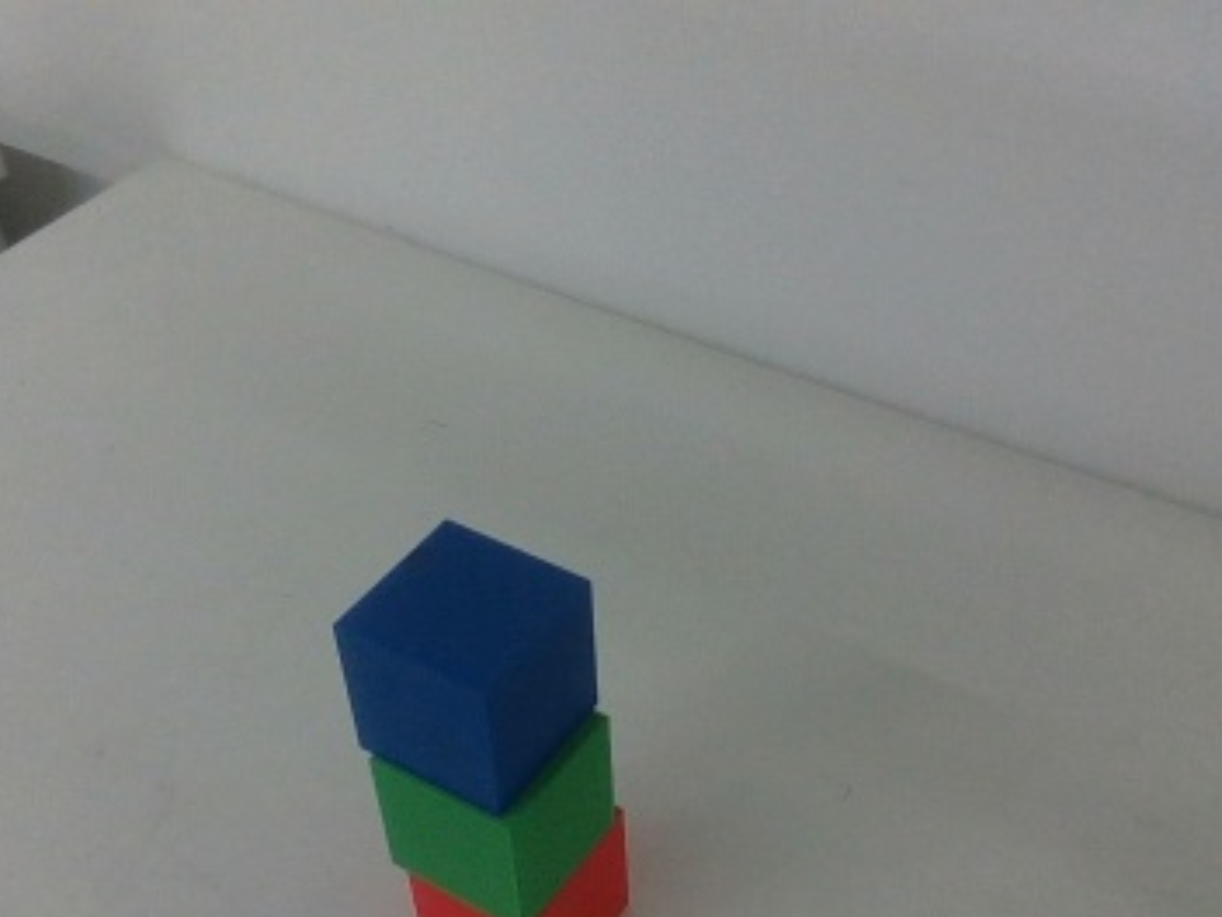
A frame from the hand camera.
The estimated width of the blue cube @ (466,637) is 7.0 cm.
